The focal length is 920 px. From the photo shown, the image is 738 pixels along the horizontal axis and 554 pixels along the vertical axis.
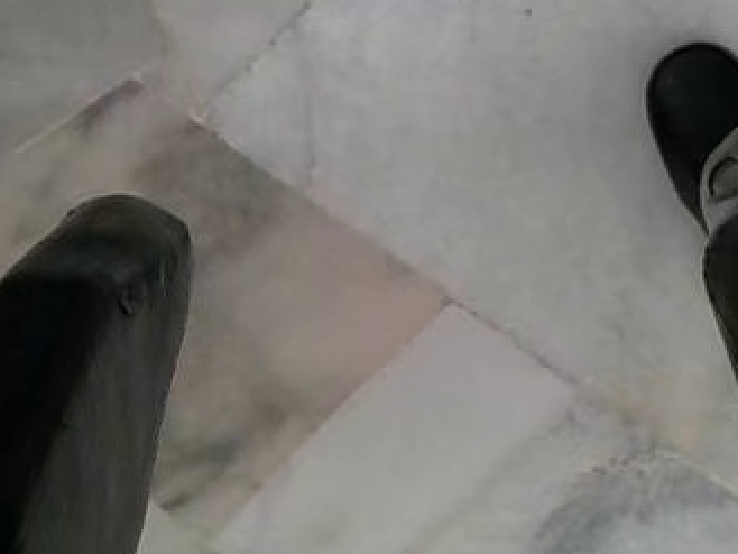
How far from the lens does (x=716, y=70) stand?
0.55 metres

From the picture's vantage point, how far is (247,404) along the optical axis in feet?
2.39

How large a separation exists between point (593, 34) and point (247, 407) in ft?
1.26

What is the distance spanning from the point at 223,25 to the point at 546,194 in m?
0.26

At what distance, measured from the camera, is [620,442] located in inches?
25.65

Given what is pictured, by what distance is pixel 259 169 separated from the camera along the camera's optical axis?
668 millimetres

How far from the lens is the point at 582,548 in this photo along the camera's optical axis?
0.68m

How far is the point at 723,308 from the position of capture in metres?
0.10

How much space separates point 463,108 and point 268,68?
0.14 m

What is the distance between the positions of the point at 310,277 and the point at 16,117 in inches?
10.70

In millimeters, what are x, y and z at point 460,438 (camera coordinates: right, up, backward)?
(69, -119, -684)

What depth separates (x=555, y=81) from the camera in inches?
23.41

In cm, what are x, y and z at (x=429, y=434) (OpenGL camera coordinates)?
(4.6, -11.7, -69.0)

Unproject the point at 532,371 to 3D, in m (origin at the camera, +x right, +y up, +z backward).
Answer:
(0.118, -0.067, -0.654)

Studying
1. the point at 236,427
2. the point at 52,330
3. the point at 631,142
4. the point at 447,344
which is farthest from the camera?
the point at 236,427

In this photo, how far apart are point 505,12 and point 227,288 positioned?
29.5cm

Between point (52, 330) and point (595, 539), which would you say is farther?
point (595, 539)

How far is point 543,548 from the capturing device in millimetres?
693

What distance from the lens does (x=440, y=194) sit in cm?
63.6

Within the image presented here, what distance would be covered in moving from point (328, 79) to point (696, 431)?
35.5 centimetres

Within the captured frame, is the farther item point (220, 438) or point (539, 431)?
point (220, 438)

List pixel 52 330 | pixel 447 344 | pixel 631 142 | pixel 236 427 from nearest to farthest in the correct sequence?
pixel 52 330 → pixel 631 142 → pixel 447 344 → pixel 236 427

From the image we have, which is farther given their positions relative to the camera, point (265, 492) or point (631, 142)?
point (265, 492)
